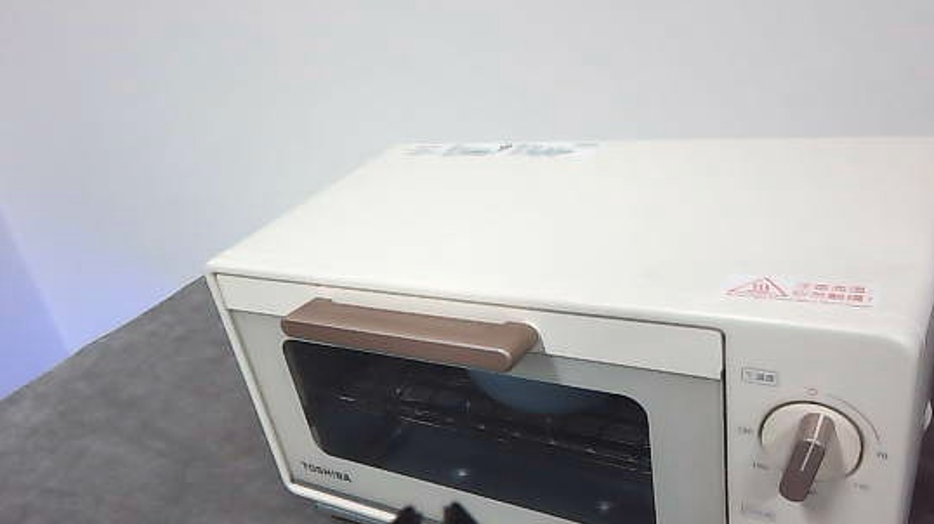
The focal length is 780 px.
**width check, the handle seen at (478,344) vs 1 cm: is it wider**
yes

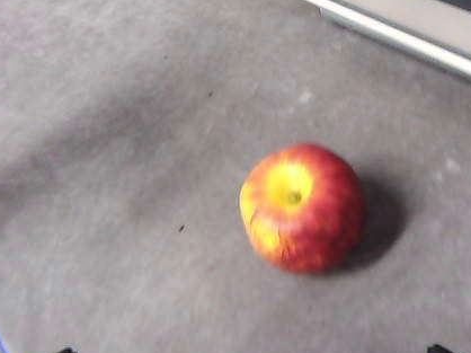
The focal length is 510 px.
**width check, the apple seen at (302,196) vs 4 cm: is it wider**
yes

